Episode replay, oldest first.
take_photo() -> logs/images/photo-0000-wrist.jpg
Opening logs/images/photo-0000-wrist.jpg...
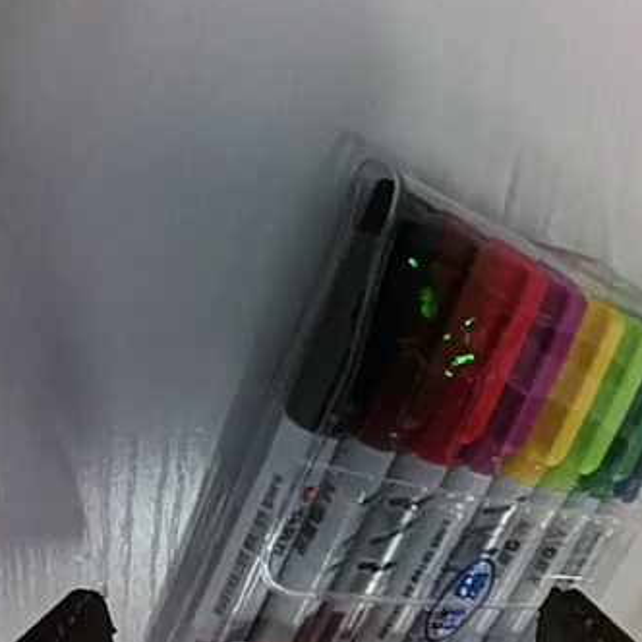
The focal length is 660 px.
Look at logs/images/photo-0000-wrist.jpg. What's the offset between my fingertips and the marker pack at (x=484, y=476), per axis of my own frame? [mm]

29 millimeters to the right, 2 millimeters up and 33 millimeters forward

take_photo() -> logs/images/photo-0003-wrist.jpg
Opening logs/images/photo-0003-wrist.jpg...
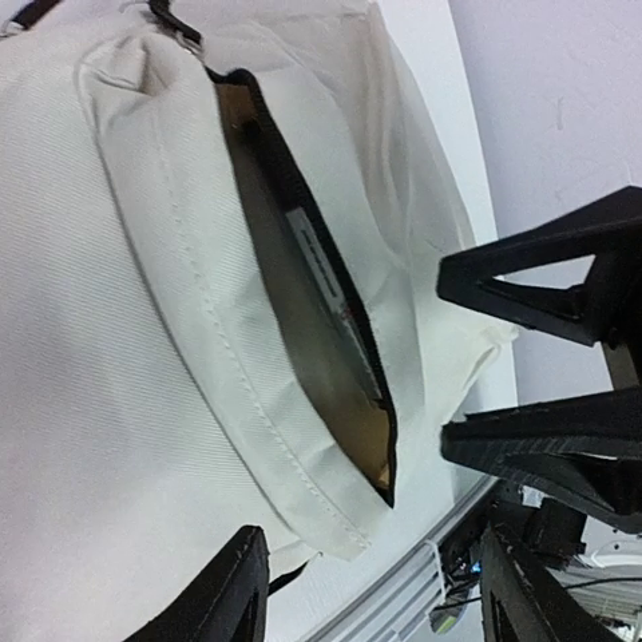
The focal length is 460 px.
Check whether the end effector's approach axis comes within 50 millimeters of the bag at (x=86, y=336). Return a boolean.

False

